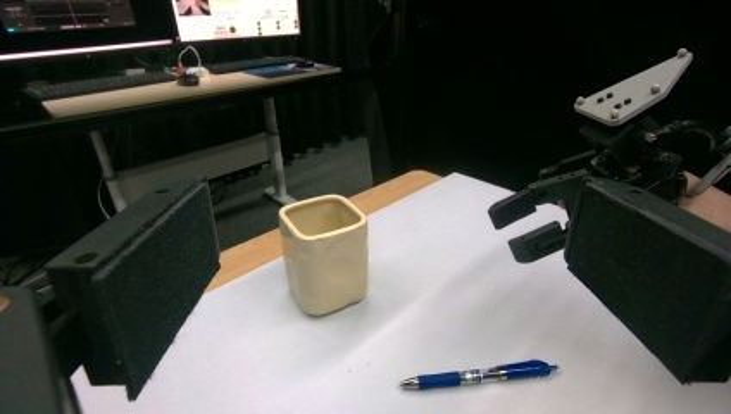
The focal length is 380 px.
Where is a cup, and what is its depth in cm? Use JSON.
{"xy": [323, 223], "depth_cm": 45.1}
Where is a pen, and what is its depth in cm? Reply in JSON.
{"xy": [531, 368], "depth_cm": 34.0}
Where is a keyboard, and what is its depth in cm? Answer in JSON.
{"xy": [54, 90], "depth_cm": 113.1}
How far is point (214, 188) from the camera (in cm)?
219.6
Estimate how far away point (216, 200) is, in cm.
211.1
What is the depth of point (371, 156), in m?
1.734
